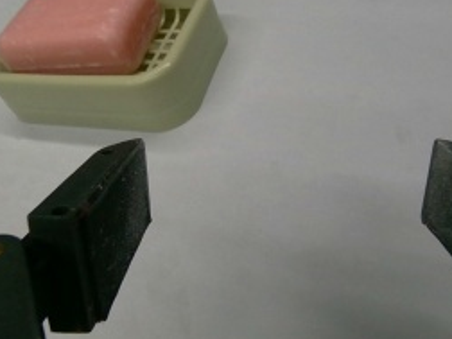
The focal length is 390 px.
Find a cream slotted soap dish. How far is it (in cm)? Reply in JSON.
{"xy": [180, 83], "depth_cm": 18.8}
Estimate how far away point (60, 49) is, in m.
0.20
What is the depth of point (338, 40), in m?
0.21
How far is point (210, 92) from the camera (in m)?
0.21
